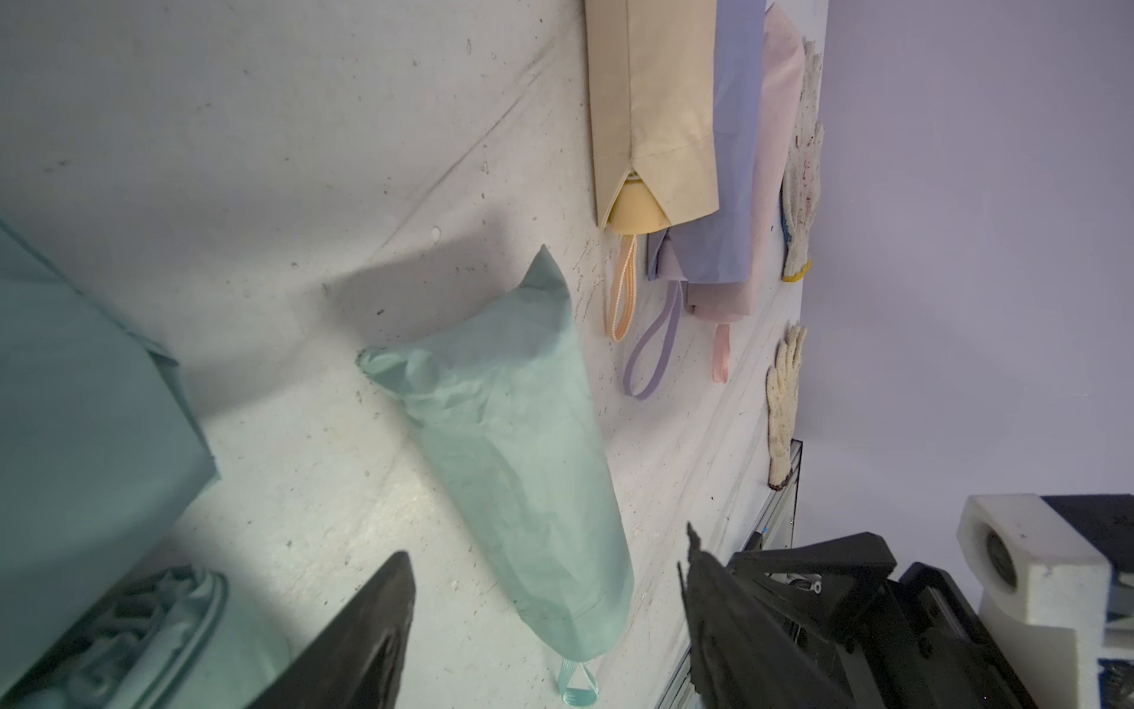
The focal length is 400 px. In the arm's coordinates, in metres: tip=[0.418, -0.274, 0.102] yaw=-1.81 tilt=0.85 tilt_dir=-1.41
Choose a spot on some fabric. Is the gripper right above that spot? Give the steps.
Fabric: at (104, 451)
Where the gripper would land: (404, 466)
Offset right in the image ≈ -0.070 m
Offset up in the image ≈ 0.033 m
Image right, in the arm's axes = (cos(yaw), sin(yaw)) = (cos(-1.81), sin(-1.81)) = (-0.237, -0.972)
Image up, in the arm's axes = (-sin(yaw), cos(yaw)) = (0.972, -0.237)
Move = offset right * image right + offset up * image up = -0.070 * (-0.237, -0.972) + 0.033 * (0.972, -0.237) = (0.049, 0.060) m
New position = tip + move = (0.418, -0.274) + (0.049, 0.060) = (0.467, -0.214) m
Distance to move = sqrt(0.049^2 + 0.060^2) = 0.077 m
Lined up (within 0.02 m)? 0.077 >= 0.02, so no
